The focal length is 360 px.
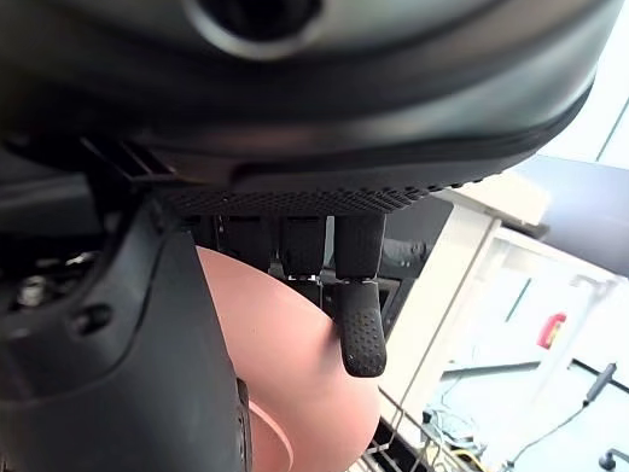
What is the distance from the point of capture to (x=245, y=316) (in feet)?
0.375

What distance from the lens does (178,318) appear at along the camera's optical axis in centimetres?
6.1

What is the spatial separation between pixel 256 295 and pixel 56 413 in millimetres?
73

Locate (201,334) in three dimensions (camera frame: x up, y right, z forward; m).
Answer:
(-0.019, -0.022, 0.069)

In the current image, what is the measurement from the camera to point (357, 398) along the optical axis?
0.136 metres

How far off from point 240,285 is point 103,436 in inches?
2.66

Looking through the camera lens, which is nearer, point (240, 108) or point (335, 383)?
point (240, 108)

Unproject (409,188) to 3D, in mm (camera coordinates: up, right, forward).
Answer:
(10, 20, 78)

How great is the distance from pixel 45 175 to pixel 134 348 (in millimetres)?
27

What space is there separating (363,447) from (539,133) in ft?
0.435

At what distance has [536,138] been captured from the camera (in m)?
0.066

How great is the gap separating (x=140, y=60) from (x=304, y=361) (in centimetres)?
10.2

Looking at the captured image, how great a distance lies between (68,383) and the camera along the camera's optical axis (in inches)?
1.78

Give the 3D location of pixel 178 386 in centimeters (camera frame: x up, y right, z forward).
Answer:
(-2.6, -2.3, 6.0)

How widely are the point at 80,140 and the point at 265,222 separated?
8.5cm

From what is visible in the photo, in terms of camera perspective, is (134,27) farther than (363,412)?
No

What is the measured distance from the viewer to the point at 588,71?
0.058 m

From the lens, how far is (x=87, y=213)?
0.051m

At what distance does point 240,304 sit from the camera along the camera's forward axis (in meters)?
0.115

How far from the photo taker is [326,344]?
0.421 feet
